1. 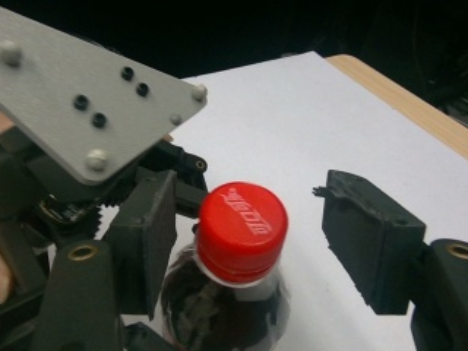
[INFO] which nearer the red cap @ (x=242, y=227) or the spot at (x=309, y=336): The red cap @ (x=242, y=227).
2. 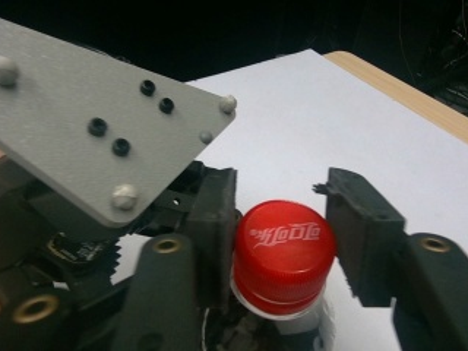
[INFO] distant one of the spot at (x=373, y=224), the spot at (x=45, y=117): The spot at (x=373, y=224).
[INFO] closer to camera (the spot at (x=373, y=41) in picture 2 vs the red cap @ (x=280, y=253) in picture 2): The red cap @ (x=280, y=253) in picture 2.
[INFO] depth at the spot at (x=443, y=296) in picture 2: 6 cm.
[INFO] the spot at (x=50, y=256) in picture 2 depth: 9 cm.
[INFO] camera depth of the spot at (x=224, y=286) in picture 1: 10 cm.
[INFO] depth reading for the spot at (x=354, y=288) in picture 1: 29 cm.
